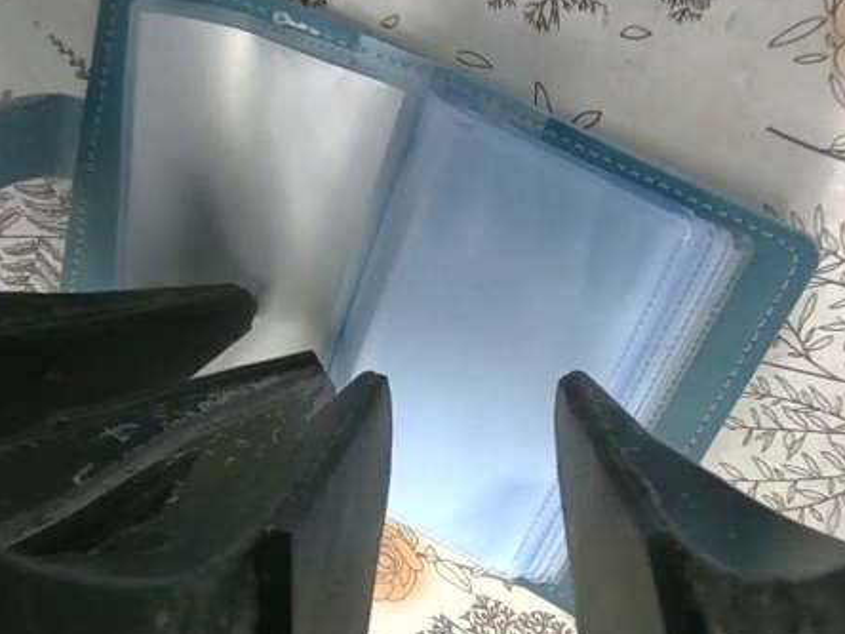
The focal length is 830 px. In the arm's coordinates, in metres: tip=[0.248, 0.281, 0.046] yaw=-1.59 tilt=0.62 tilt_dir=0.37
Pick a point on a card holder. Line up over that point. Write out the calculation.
Card holder: pixel (465, 250)
Spot straight below the gripper: (504, 342)
Error right in the image ≈ -0.007 m
Error up in the image ≈ 0.020 m
Image right, in the arm's axes = (cos(yaw), sin(yaw)) = (cos(-1.59), sin(-1.59)) = (-0.019, -1.000)
Image up, in the arm's axes = (-sin(yaw), cos(yaw)) = (1.000, -0.019)
Move = error right × image right + error up × image up = -0.007 × (-0.019, -1.000) + 0.020 × (1.000, -0.019) = (0.020, 0.007) m
Target = tip + move = (0.248, 0.281) + (0.020, 0.007) = (0.268, 0.288) m
Length of the move = √(0.020² + 0.007²) = 0.021 m
Already lined up (within 0.02 m)? 0.021 ≥ 0.02, so no
